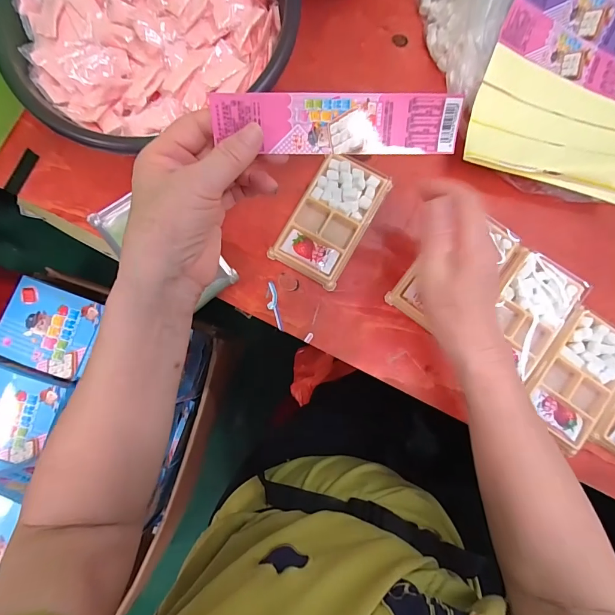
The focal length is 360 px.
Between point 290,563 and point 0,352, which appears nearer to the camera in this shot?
point 290,563

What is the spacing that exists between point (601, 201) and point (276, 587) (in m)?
0.48

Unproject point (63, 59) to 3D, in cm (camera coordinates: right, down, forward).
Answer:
(-22.6, -23.0, 33.3)

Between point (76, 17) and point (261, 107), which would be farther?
point (76, 17)

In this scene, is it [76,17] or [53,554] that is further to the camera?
[76,17]

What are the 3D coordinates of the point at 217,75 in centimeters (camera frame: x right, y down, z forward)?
(-8.7, -22.4, 34.6)

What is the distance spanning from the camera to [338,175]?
15.31 inches

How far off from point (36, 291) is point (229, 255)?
481 millimetres

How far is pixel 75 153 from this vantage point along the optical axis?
0.39 m

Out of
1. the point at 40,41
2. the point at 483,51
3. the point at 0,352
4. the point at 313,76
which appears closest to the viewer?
the point at 40,41

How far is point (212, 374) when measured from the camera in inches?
27.44

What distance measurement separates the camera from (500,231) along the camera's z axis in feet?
1.25

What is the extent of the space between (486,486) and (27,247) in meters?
1.35

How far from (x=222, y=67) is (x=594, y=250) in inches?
17.33

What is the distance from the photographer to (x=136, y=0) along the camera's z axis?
1.136 feet

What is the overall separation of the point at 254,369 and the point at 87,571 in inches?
26.85

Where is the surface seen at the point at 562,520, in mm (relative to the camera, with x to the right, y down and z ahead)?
(188, 157, 265)

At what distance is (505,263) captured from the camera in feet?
1.25

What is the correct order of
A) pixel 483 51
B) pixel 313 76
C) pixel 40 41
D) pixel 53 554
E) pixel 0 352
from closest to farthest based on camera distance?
pixel 53 554
pixel 40 41
pixel 483 51
pixel 313 76
pixel 0 352

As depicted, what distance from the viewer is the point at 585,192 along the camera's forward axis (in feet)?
1.23

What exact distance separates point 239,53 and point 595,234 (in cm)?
42.5

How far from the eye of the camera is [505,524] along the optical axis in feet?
0.95

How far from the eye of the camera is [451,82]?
1.299ft
